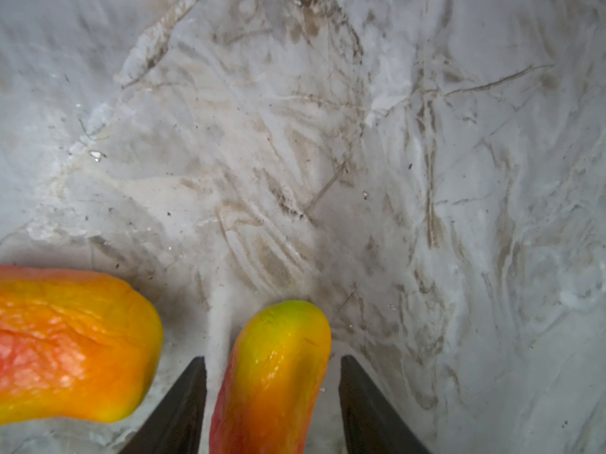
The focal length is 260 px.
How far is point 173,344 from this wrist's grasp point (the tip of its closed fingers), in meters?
0.051

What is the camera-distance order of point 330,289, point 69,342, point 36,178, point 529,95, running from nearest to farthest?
point 69,342
point 36,178
point 330,289
point 529,95

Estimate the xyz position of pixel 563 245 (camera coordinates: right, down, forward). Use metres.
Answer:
(0.184, 0.012, 0.207)

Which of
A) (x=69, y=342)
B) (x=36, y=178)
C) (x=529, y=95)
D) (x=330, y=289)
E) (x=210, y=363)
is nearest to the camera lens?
(x=69, y=342)

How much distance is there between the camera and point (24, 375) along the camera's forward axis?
0.202 ft

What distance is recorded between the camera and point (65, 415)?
0.069 metres

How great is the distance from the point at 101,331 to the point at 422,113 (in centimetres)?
17.4

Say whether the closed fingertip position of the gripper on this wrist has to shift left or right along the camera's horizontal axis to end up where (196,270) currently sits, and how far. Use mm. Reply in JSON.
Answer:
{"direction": "left", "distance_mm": 37}

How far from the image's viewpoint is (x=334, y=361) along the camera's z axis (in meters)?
0.146

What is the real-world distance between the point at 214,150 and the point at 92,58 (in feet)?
0.184

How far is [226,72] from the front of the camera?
0.110 m

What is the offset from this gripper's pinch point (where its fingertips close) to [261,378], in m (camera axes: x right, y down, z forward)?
(-0.004, 0.004, 0.001)

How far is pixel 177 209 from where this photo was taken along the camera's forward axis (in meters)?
0.108

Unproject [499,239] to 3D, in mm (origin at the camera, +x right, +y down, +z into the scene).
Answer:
(126, 7, 183)

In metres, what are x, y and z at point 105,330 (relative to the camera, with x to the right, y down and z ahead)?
(-0.060, 0.029, 0.071)

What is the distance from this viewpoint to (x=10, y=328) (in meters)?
0.061

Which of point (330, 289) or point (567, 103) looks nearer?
point (330, 289)

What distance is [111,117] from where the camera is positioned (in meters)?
0.095

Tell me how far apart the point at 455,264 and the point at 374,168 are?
0.081 m

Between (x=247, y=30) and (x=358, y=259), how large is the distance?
118 millimetres

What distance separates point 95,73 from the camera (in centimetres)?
9.1

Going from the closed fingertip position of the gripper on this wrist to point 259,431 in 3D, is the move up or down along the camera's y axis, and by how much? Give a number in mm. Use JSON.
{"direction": "down", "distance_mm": 18}

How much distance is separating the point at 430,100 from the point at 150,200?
15.5 centimetres

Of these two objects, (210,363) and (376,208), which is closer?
(210,363)

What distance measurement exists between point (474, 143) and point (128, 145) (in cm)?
18.8

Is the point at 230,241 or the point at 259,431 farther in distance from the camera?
the point at 230,241

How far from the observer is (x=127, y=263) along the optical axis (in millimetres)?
102
